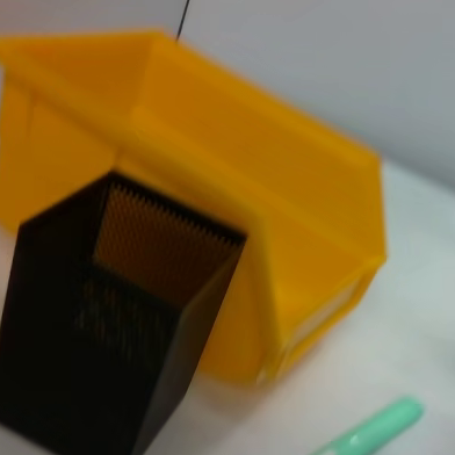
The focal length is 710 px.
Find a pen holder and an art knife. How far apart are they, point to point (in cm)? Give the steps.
Pen holder: at (108, 324), depth ≈ 27.5 cm
Art knife: at (349, 449), depth ≈ 37.0 cm
Difference in the image plane ≈ 12.8 cm
Depth difference = 37.0 - 27.5 = 9.5 cm
Distance = sqrt(difference in the image plane^2 + depth difference^2) = sqrt(12.8^2 + 9.5^2) = 15.9 cm
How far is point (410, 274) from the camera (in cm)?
57.3
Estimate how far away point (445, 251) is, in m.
0.630
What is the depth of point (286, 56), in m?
0.774
